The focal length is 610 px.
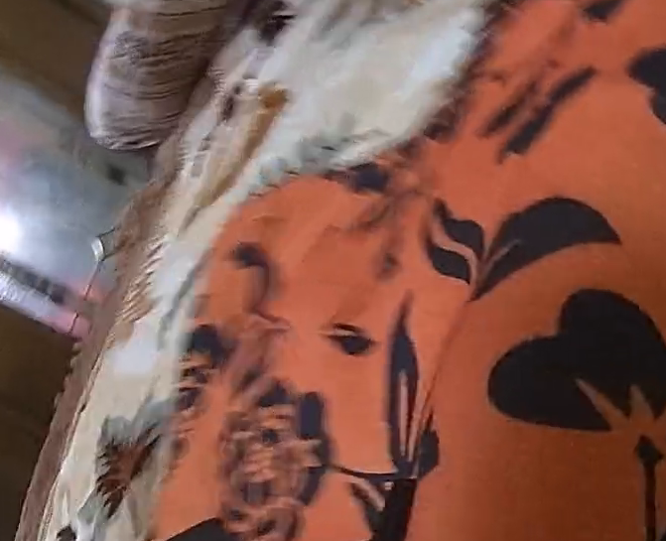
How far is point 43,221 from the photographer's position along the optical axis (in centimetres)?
103.4

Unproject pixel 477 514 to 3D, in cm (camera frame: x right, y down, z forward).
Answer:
(1.8, 3.3, 7.5)

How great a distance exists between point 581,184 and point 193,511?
179 millimetres

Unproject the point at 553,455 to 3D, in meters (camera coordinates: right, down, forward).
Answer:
(0.029, 0.025, 0.075)

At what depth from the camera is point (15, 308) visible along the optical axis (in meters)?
0.964

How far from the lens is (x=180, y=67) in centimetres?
70.1

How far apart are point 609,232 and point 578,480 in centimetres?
4.2

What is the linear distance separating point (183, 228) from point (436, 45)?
31.0cm

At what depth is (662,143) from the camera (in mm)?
98

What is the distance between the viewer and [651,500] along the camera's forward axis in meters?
0.072

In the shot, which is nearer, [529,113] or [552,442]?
[552,442]

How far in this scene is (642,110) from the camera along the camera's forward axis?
10.4 cm

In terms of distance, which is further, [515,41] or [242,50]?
[242,50]

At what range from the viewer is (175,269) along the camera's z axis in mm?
513

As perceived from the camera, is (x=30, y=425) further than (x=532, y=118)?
Yes

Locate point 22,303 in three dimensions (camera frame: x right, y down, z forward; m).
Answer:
(-0.556, 0.041, 0.977)

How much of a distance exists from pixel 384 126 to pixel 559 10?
0.628ft

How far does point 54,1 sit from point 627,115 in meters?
1.243

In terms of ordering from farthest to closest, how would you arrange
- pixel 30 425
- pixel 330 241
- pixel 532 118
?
pixel 30 425 > pixel 330 241 > pixel 532 118

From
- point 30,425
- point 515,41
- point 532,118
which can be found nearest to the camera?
point 532,118

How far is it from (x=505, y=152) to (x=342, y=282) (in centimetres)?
7.3

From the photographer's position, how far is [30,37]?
1.020m

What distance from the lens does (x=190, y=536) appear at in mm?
195
